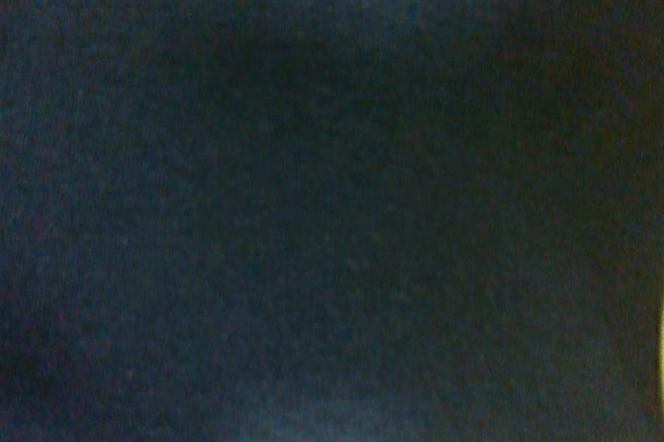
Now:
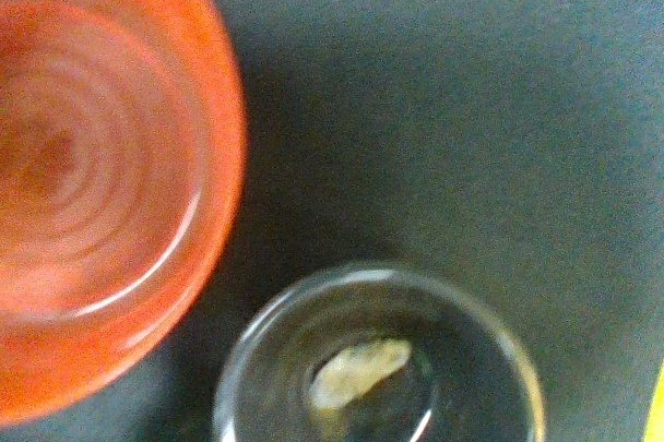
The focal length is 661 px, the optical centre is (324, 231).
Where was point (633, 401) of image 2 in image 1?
out of view
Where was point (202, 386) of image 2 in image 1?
out of view
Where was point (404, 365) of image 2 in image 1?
out of view
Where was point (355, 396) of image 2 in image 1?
out of view
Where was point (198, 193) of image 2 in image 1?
out of view
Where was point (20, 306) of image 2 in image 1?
out of view
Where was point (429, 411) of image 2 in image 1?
out of view
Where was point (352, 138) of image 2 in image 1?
out of view
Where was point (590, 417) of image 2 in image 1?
out of view
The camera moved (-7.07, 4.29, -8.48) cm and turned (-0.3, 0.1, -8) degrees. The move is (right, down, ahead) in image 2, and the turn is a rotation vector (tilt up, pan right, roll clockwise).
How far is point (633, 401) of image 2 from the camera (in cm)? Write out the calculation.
Match in image 1: out of view, so can't triangulate
Depth ≈ 17.6 cm
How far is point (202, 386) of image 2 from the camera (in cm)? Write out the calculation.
Match in image 1: out of view, so can't triangulate
Depth ≈ 17.7 cm
